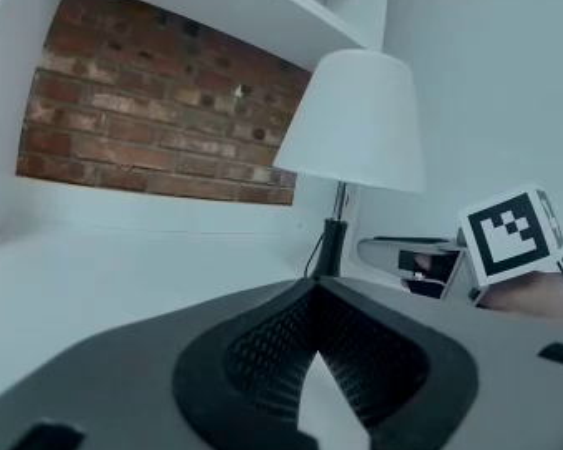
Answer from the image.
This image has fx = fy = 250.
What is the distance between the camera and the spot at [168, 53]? 497 millimeters
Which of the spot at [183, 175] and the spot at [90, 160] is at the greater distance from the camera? the spot at [183, 175]
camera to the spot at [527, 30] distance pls 366 millimeters
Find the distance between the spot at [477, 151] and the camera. 567 millimeters
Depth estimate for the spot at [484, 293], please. 167 millimeters
